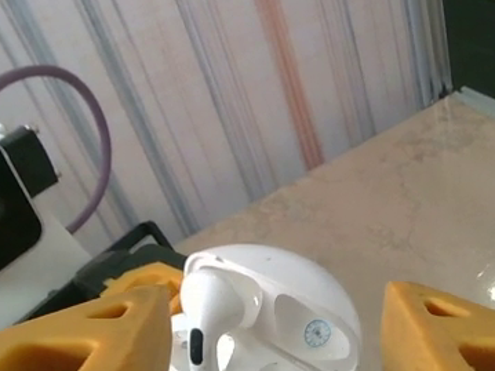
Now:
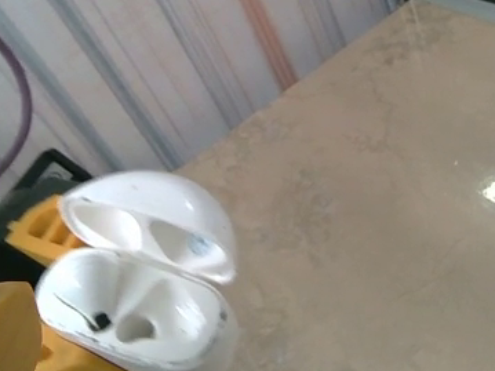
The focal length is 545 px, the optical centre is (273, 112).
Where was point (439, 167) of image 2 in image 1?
[462, 276]
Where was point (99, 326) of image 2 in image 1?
moved
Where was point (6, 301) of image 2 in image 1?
on the gripper
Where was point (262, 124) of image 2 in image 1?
[285, 202]
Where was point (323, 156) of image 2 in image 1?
[343, 245]
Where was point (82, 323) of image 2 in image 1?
moved
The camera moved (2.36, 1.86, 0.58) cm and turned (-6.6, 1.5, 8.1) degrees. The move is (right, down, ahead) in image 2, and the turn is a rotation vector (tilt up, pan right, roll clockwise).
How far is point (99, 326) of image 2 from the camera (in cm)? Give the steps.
Same point in image 1: it moved, so can't triangulate
Depth by eye: about 12.1 cm
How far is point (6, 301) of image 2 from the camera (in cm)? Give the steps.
Same point in image 1: it moves with the camera, so can't triangulate
Depth by eye: about 8.5 cm
